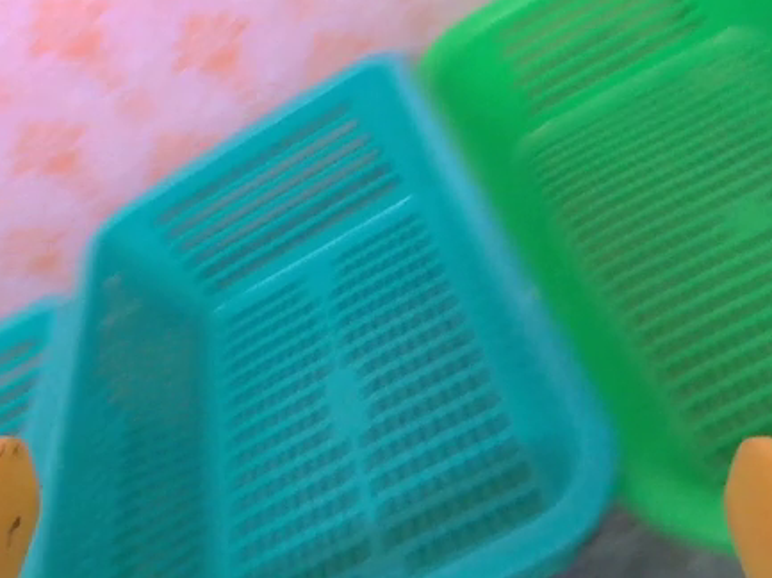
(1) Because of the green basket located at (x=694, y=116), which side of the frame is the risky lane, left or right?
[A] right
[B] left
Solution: [A]
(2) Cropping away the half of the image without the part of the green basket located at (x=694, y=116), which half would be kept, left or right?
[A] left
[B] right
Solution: [B]
